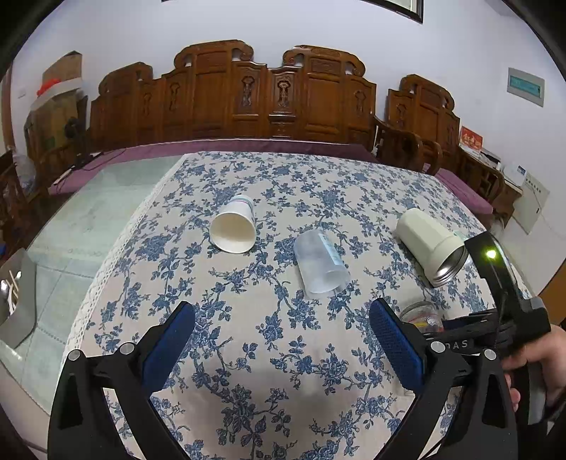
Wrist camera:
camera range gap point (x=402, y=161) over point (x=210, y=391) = 688 mm
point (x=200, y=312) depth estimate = 247 mm
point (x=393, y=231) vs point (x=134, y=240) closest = point (x=134, y=240)
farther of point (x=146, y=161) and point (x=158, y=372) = point (x=146, y=161)
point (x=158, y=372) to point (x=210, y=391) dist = 153 mm
